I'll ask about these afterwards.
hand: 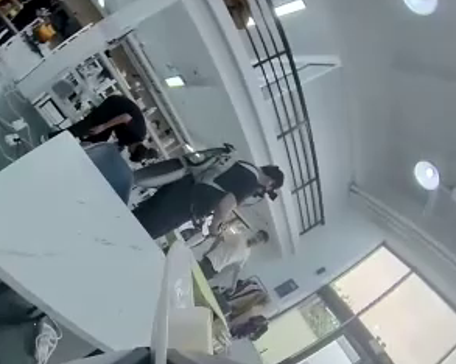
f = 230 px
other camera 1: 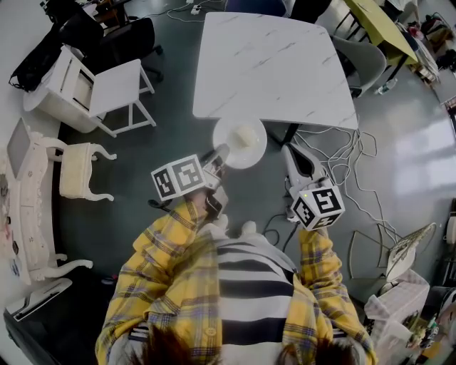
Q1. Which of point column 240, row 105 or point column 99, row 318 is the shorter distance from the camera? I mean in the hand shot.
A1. point column 99, row 318

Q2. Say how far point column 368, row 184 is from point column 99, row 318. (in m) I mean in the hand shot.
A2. 6.8 metres

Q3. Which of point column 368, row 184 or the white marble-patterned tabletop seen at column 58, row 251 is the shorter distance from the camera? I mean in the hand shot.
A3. the white marble-patterned tabletop seen at column 58, row 251

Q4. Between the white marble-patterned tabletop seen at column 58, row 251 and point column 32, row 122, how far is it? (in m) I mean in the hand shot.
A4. 2.7 metres

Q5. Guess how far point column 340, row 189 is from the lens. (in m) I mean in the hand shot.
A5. 5.8 metres

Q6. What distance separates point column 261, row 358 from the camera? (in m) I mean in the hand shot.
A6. 3.8 metres

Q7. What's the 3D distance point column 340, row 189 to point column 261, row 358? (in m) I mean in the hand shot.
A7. 4.2 metres

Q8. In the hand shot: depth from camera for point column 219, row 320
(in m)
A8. 1.9 metres

